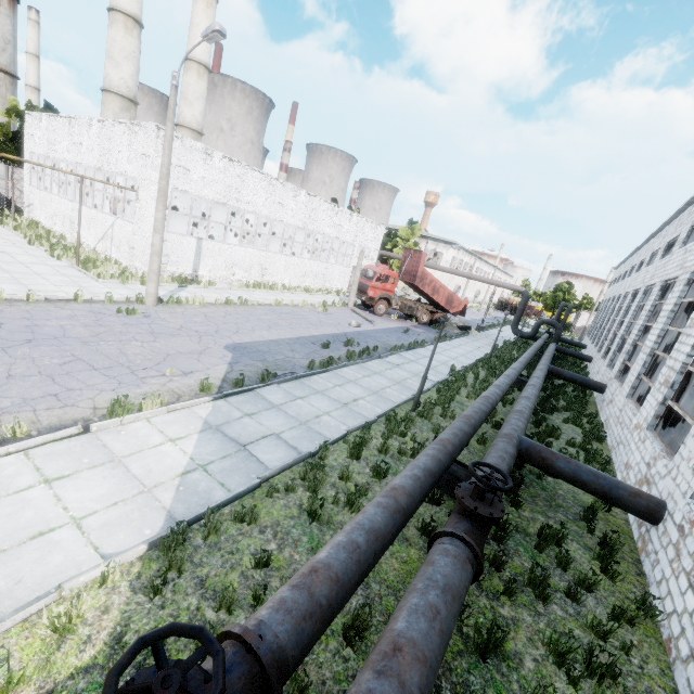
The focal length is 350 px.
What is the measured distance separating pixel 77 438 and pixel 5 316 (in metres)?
7.21

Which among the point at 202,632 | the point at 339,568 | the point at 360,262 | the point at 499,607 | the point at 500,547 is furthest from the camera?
the point at 360,262

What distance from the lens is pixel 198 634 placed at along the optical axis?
7.37 ft

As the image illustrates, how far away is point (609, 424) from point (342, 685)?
1548 centimetres

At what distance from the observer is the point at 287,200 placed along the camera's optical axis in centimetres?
2659

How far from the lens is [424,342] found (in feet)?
70.4

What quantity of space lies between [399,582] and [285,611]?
109 inches

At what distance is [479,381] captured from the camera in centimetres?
1638

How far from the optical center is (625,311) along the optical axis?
2442cm

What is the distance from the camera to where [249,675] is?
8.81 ft

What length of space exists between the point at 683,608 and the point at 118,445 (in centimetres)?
984

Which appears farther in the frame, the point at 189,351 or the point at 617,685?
the point at 189,351

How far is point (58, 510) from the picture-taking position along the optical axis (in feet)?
16.3

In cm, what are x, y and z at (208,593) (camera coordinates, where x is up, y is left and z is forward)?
(-314, 176, 441)

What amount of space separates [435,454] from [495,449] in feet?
6.15

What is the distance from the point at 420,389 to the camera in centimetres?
1140

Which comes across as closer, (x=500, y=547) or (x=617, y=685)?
(x=617, y=685)

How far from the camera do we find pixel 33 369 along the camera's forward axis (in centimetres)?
817

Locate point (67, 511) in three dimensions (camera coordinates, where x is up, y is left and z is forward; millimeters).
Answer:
(-2358, 4008, 4980)

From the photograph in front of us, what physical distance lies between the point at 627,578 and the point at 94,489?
969 centimetres

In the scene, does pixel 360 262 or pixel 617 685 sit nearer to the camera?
pixel 617 685

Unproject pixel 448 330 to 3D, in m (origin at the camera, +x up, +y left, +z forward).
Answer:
(1.49, -9.01, 30.84)

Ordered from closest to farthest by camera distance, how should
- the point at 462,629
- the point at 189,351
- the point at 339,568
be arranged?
the point at 339,568 → the point at 462,629 → the point at 189,351
